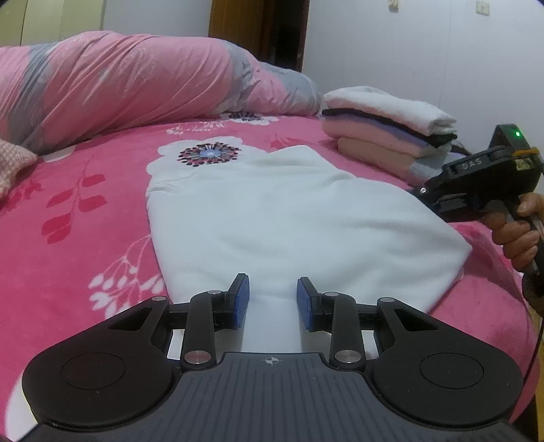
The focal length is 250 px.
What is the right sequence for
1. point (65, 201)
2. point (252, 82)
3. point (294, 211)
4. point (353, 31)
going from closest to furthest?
point (294, 211), point (65, 201), point (252, 82), point (353, 31)

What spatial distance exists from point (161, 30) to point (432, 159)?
8.090 feet

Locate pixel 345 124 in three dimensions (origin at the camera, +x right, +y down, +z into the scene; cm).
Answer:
(16.6, -23.1, 54.5)

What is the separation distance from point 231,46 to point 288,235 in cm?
79.5

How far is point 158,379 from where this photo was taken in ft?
0.162

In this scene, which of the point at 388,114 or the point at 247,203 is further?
the point at 388,114

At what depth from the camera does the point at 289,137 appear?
0.644m

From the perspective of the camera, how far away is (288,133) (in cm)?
69.5

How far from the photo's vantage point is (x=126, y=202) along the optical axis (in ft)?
0.985

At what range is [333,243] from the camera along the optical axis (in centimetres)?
18.5

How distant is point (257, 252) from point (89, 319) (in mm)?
139

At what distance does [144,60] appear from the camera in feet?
1.549

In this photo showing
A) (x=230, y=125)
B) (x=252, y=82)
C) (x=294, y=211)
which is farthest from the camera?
(x=252, y=82)

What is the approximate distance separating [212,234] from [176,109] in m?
0.585

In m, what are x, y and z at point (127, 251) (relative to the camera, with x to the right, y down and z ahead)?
(-0.140, 0.025, 0.216)

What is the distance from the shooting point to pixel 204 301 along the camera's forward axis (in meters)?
0.095

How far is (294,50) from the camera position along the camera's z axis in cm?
190.4

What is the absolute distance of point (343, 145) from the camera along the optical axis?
0.586m

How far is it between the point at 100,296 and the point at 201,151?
1.249 ft

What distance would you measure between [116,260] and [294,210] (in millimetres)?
171

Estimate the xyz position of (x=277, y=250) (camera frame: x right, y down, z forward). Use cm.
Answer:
(0.3, 1.8, 18.3)

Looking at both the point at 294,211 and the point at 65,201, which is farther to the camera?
the point at 65,201

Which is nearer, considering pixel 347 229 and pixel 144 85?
pixel 347 229
